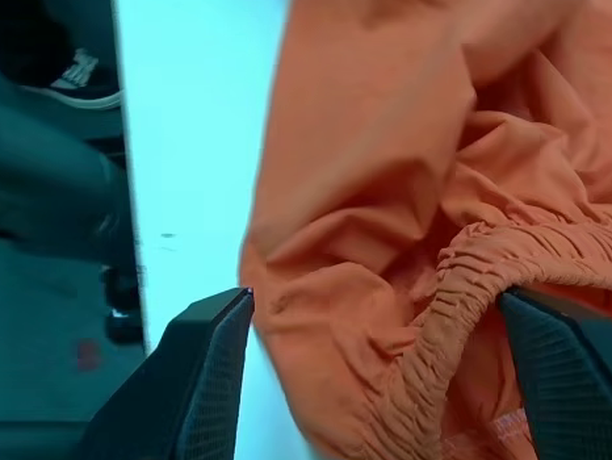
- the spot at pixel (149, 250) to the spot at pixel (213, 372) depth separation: 0.111 m
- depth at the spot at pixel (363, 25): 0.197 m
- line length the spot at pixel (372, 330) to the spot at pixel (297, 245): 0.036 m
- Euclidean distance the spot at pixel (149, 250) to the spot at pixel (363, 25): 0.115 m
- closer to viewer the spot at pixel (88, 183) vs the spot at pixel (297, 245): the spot at pixel (297, 245)
